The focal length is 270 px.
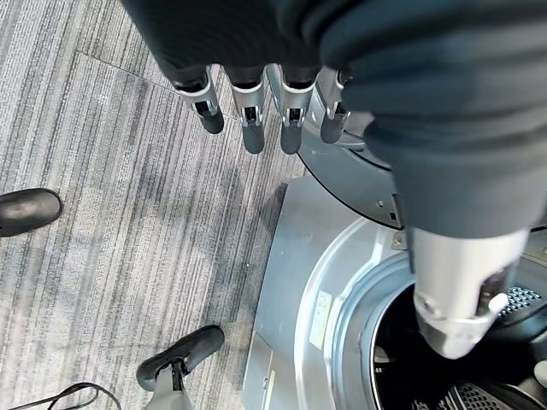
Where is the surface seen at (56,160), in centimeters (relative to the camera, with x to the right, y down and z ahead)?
(-41.9, -11.3, 50.4)

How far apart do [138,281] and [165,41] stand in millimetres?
590

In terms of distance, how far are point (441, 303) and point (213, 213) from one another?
586 millimetres

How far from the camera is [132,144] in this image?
55.0cm

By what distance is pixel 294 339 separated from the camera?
1.526 feet

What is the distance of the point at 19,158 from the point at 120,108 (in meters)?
0.20

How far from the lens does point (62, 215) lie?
507 millimetres

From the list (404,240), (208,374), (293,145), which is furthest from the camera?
(208,374)

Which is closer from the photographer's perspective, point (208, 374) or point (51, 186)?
point (51, 186)

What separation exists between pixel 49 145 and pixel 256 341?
1.845 feet

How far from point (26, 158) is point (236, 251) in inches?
17.28

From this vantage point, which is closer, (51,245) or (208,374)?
(51,245)

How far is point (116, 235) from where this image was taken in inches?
21.59

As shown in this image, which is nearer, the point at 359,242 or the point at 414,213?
the point at 414,213

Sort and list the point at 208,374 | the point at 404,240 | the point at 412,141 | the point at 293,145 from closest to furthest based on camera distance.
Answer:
the point at 412,141, the point at 293,145, the point at 404,240, the point at 208,374

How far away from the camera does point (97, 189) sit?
0.53 meters

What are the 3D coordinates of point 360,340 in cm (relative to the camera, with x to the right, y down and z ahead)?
(12.3, 18.4, 40.9)

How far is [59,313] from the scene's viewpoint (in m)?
0.52

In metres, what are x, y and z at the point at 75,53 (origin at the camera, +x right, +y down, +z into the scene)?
(-0.390, -0.319, 0.510)

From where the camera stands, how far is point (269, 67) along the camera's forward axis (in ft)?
0.62

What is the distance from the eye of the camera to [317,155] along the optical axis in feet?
1.38

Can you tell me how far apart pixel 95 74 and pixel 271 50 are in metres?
0.62

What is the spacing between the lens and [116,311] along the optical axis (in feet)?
1.83
